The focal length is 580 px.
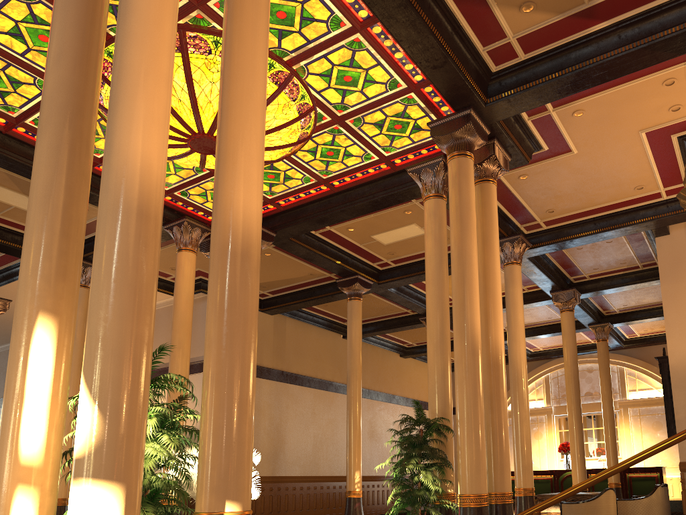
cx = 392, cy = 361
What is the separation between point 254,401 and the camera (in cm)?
393

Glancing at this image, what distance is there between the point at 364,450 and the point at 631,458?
1610 centimetres

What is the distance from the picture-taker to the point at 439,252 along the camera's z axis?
8748 mm

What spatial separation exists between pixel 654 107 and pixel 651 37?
6.04 feet

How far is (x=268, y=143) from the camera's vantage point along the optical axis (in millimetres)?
8117

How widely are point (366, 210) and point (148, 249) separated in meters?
7.56

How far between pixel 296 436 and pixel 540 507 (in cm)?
1315

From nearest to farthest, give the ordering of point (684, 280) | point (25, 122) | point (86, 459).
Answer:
point (86, 459) → point (25, 122) → point (684, 280)

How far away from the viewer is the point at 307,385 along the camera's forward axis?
1786 cm

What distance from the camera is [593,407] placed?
22.8 meters

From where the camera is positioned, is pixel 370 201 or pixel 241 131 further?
pixel 370 201

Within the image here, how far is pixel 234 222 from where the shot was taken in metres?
4.02

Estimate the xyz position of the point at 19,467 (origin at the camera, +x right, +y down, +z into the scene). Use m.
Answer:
(-2.17, 0.62, 3.42)

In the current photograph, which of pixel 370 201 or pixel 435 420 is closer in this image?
pixel 435 420

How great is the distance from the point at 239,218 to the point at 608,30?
5311mm

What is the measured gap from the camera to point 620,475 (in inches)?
755

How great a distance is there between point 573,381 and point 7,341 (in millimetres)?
19312

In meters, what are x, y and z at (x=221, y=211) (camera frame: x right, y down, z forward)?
(-1.18, -1.04, 4.05)

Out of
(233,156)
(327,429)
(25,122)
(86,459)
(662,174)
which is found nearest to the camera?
(86,459)

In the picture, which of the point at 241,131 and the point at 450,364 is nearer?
the point at 241,131

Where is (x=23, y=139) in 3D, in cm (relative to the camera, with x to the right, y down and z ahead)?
(-542, -326, 856)

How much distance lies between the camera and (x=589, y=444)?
22771 mm

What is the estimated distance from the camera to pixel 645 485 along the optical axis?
18.8m
